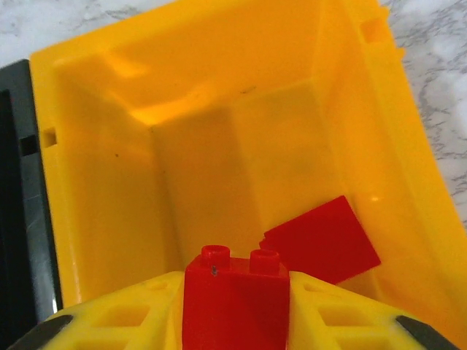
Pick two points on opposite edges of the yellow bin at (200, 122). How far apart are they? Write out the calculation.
Actual size: about 12.4 cm
Edges: (45, 174), (438, 174)
Size in the image = 438 - 45 = 393 px
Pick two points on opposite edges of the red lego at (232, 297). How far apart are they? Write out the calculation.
Actual size: about 2.9 cm
Edges: (184, 297), (289, 297)
Size in the image = 289 - 184 = 105 px
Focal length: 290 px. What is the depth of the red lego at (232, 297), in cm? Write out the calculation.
Depth = focal length * actual size / size in the image = 290 * 2.9 / 105 = 8.0 cm
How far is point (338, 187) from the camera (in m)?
0.15
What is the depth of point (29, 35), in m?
0.21
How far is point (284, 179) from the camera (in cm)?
15.9
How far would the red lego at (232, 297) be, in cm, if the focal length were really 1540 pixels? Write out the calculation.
Depth = focal length * actual size / size in the image = 1540 * 2.9 / 105 = 42.5 cm
